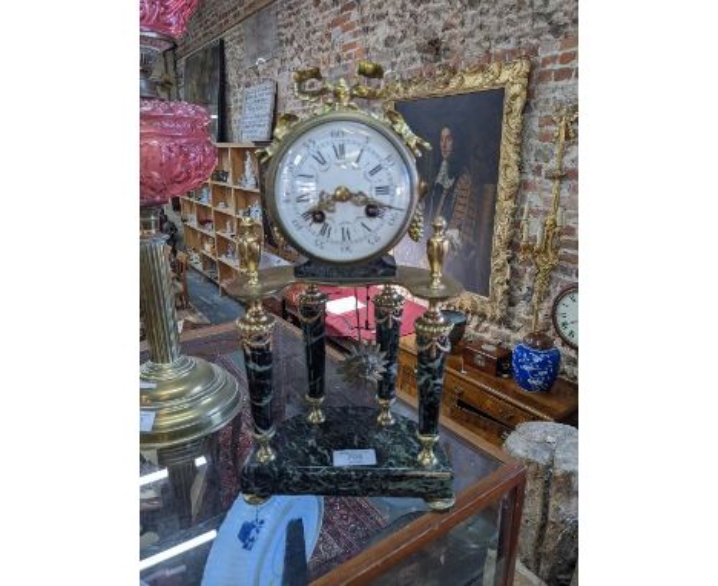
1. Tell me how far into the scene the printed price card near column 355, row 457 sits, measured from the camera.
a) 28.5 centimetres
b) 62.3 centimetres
b
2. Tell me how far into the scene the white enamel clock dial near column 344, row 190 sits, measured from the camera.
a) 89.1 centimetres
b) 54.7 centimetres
b
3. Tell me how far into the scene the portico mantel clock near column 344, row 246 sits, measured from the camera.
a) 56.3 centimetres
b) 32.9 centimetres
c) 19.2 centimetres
a
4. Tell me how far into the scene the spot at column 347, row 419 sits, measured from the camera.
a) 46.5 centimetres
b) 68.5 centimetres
b
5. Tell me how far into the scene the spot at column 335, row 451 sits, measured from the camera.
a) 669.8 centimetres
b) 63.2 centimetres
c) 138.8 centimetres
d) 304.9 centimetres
b
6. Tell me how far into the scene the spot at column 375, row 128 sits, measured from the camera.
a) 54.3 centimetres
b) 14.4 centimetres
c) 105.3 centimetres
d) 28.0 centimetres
a
